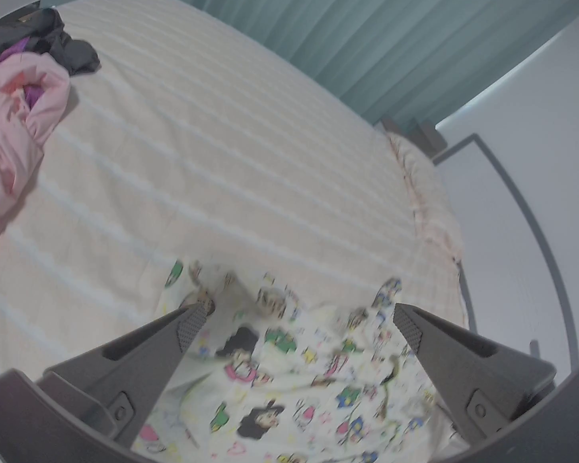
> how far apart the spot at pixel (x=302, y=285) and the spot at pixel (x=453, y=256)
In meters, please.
0.919 m
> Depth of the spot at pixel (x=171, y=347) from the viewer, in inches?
2.8 in
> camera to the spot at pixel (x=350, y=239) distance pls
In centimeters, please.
45.4 cm
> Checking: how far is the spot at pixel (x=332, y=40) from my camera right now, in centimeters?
84.4 cm
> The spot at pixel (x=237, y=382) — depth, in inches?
8.4 in
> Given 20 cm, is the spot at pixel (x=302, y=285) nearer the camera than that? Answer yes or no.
no
